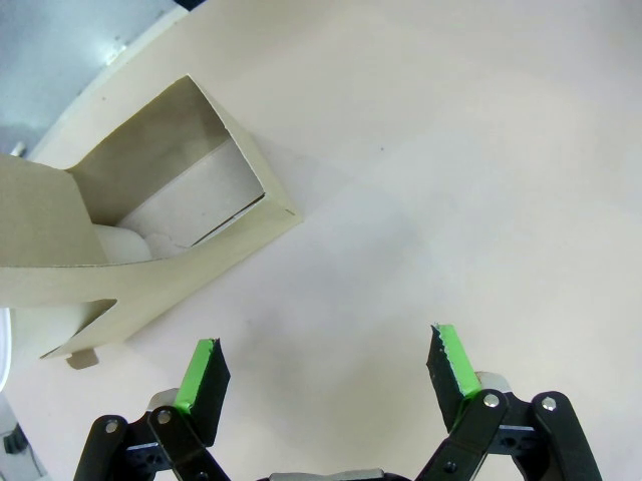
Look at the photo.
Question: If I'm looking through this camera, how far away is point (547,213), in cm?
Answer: about 22.2 centimeters

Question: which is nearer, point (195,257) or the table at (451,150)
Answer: point (195,257)

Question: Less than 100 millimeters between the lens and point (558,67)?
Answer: no

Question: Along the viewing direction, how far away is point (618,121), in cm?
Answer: about 21.7 centimeters

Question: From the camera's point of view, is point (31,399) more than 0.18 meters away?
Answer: yes

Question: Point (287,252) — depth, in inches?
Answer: about 9.6 inches

